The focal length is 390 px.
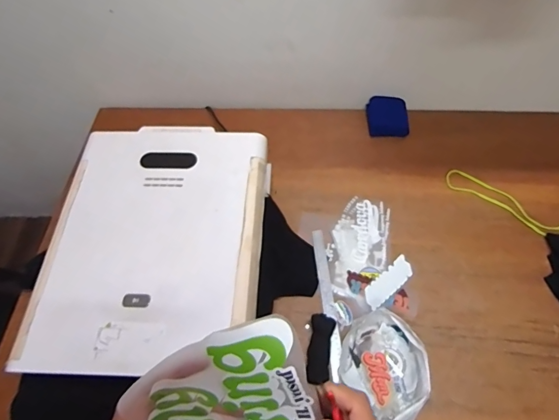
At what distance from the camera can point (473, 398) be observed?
0.767 m

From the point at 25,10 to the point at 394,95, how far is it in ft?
3.748

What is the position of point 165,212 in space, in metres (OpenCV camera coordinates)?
(-0.226, 0.004, 0.781)

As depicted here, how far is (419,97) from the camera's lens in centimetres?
109.9

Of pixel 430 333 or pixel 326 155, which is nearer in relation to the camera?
pixel 430 333

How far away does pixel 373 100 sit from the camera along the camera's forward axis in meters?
1.103

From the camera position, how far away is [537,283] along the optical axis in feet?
2.843

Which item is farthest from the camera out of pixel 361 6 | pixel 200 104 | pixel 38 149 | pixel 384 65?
pixel 38 149

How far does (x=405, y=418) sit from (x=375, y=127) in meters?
0.706

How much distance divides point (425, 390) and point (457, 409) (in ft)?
0.306

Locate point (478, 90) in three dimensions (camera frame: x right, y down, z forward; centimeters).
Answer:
(54.9, -33.1, 105.4)

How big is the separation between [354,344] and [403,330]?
103mm

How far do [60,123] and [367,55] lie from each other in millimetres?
1288

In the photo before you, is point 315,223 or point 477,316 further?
point 315,223

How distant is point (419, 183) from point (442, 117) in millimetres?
241

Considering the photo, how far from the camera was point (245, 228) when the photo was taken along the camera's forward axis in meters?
0.759

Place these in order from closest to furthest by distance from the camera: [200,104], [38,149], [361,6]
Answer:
1. [361,6]
2. [200,104]
3. [38,149]

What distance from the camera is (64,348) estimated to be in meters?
0.665

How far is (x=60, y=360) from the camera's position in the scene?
0.655 metres

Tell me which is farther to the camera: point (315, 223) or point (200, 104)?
point (200, 104)

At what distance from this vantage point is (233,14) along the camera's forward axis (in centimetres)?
91.0

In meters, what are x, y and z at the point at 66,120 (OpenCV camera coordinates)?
(-0.883, -0.373, 1.620)

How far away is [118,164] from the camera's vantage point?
0.831 m
